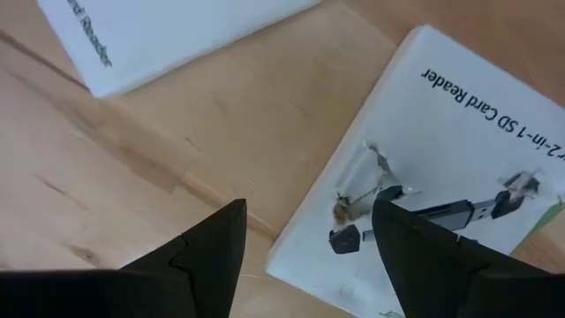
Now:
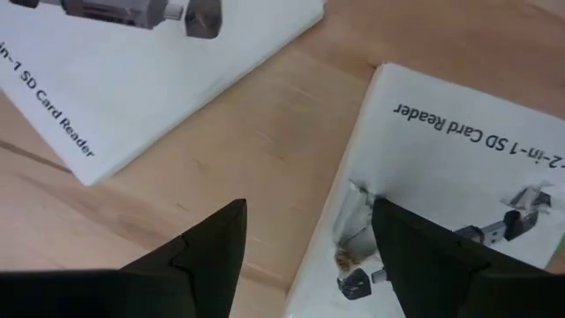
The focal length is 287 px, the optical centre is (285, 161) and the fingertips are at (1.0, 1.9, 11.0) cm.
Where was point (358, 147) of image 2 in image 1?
[378, 106]
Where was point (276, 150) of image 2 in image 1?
[296, 99]
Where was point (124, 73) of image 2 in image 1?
out of view
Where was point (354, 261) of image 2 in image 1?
[350, 217]
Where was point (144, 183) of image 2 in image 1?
[155, 109]
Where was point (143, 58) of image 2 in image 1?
out of view
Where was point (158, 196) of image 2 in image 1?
[166, 126]
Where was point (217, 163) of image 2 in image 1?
[235, 103]
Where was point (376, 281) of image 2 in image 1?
[366, 239]
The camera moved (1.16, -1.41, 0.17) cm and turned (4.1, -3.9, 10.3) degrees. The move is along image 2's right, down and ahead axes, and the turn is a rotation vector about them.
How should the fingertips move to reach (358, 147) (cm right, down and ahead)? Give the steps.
In image 1: (378, 106)
Lens distortion: small
Without the rotation = (378, 106) rotated by (-4.1, 3.9, -10.3) degrees = (389, 108)
Disparity in y = 108 - 147 = -39 px
Pixels from centre = 108 - 161 = -53 px
Depth = (focal length * move down - pixels from centre * move ahead) / disparity = (287 * (-1.41) - (-53) * 0.17) / (-39) = (-404.67 - (-9.01)) / (-39) = -395.66 / (-39) = 10.1 cm
Right of the camera = (x - centre x) * depth / focal length = (358 - 285) * 10.1 / 287 = 2.6 cm
Down from the camera = (y - centre y) * depth / focal length = (147 - 161) * 10.1 / 287 = -0.5 cm
Offset = (right, down, depth) - fingertips = (2.6, -0.5, 10.1) - (1.0, 1.9, 11.0) = (1.6, -2.4, -0.9) cm
Between the fingers? no
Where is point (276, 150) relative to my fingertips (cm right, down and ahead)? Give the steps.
In image 1: (296, 99)
Lens distortion: small
Without the rotation = (296, 99) rotated by (-4.1, 3.9, -10.3) degrees = (306, 117)
Disparity in y = 117 - 150 = -33 px
Pixels from centre = 117 - 161 = -44 px
Depth = (focal length * move down - pixels from centre * move ahead) / disparity = (287 * (-1.41) - (-44) * 0.17) / (-33) = (-404.67 - (-7.48)) / (-33) = -397.19 / (-33) = 12.0 cm
Right of the camera = (x - centre x) * depth / focal length = (276 - 285) * 12.0 / 287 = -0.4 cm
Down from the camera = (y - centre y) * depth / focal length = (150 - 161) * 12.0 / 287 = -0.5 cm
Offset = (right, down, depth) - fingertips = (-0.4, -0.5, 12.0) - (1.0, 1.9, 11.0) = (-1.4, -2.4, 1.0) cm
Between the fingers? no
